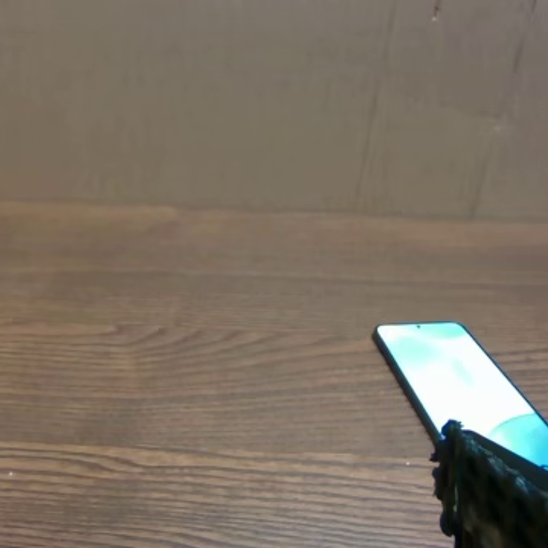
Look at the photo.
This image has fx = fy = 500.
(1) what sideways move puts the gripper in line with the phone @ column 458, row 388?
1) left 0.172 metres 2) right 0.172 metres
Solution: 2
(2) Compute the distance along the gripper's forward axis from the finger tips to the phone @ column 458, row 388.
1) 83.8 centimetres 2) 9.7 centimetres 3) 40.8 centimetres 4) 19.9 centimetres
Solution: 4
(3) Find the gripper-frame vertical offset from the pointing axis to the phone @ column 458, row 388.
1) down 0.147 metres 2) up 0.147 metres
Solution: 1
